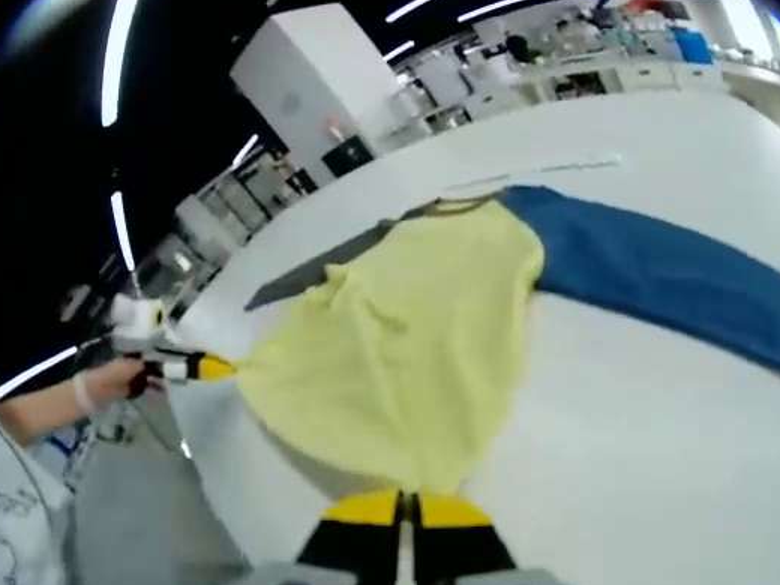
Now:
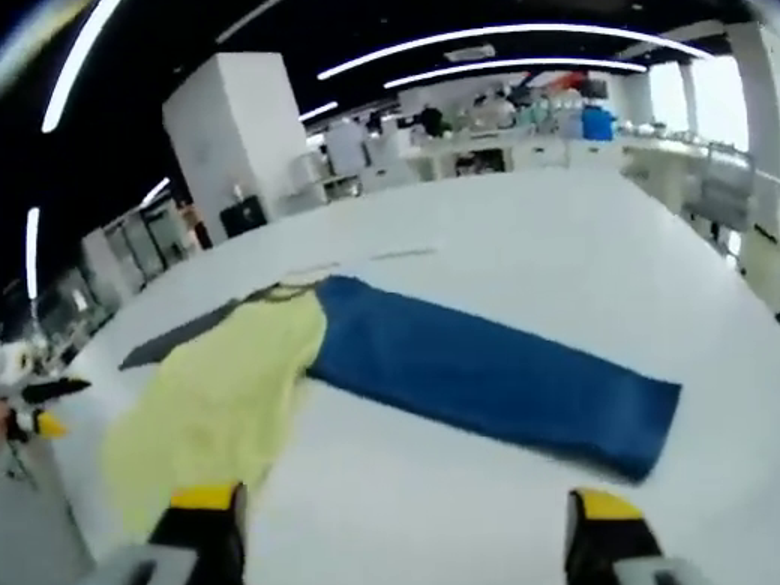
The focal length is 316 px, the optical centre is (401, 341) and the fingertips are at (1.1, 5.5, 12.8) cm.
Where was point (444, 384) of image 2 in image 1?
[701, 302]
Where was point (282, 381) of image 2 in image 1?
[510, 293]
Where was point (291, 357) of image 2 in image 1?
[514, 267]
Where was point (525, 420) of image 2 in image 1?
[774, 345]
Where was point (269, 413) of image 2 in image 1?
[496, 328]
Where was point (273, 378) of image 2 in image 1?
[490, 290]
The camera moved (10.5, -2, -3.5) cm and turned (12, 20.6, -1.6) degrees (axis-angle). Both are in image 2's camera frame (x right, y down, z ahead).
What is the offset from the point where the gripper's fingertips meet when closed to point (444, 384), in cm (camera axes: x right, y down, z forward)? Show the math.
In image 1: (701, 302)
Lens distortion: too large to triangulate
Depth ≈ 23.2 cm
Right of the camera = (x - centre x) * depth / focal length = (444 - 401) * 23.2 / 316 = 3.2 cm
Down from the camera = (y - centre y) * depth / focal length = (384 - 341) * 23.2 / 316 = 3.2 cm
From the fingertips = (right, down, depth) - fingertips = (3.2, 3.2, 23.2) - (1.1, 5.5, 12.8) = (2.1, -2.3, 10.4) cm
Between the fingers? no
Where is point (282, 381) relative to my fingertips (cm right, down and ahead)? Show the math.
In image 1: (510, 293)
Lens distortion: too large to triangulate
Depth ≈ 27.5 cm
Right of the camera ≈ -11.0 cm
Down from the camera ≈ 3.7 cm
From the fingertips = (right, down, depth) - fingertips = (-11.0, 3.7, 27.5) - (1.1, 5.5, 12.8) = (-12.1, -1.8, 14.7) cm
Between the fingers? no
